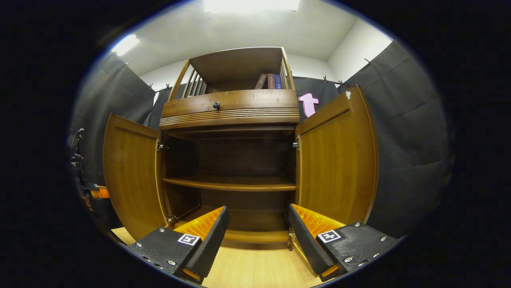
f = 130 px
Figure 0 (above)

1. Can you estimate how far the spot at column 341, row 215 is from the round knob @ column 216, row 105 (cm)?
49.7 centimeters
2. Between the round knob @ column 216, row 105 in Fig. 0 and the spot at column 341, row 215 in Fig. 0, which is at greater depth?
the round knob @ column 216, row 105 in Fig. 0
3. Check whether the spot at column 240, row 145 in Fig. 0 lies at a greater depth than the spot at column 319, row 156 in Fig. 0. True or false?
true
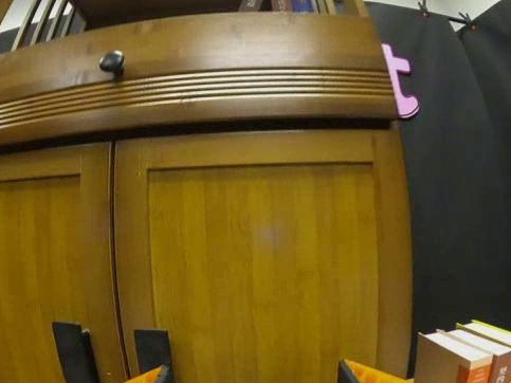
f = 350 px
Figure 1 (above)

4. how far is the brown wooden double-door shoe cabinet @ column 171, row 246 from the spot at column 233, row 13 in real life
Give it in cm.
30.0 centimeters
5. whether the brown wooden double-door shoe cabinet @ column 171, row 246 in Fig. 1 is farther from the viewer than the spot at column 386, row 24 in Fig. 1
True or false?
false
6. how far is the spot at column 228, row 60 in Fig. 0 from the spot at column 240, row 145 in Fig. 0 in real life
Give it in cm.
64.9 centimeters
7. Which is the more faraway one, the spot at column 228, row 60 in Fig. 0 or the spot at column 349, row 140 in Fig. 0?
the spot at column 228, row 60 in Fig. 0
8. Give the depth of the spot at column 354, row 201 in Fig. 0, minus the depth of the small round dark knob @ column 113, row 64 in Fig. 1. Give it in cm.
-16.2 centimeters
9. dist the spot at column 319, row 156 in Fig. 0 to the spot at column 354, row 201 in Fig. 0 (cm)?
15.7 centimeters
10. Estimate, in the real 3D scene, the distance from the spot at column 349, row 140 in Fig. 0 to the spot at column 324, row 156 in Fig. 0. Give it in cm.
9.0 centimeters
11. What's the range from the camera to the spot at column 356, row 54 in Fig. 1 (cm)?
33.1 centimeters
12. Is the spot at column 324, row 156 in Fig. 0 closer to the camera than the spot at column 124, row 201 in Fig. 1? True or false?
true
